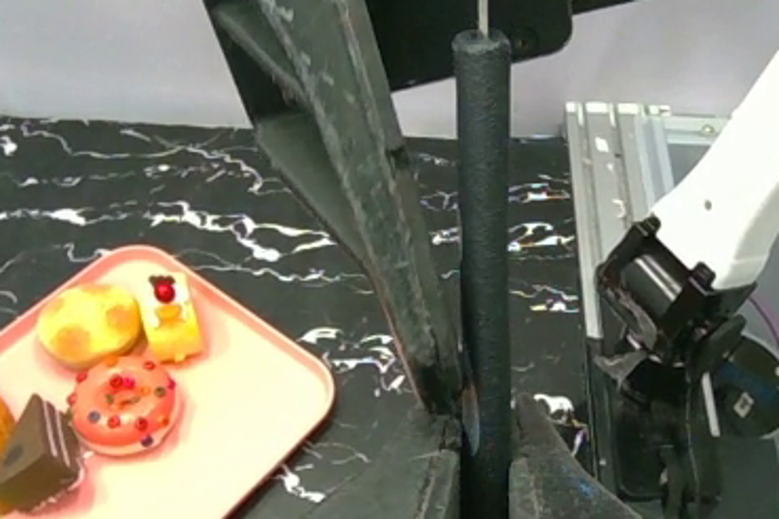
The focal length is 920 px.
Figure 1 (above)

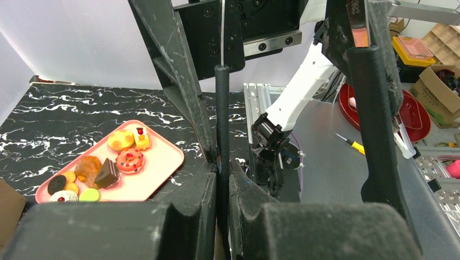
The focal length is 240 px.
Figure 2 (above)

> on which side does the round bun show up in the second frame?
left
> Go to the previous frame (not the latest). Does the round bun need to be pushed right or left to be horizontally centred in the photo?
right
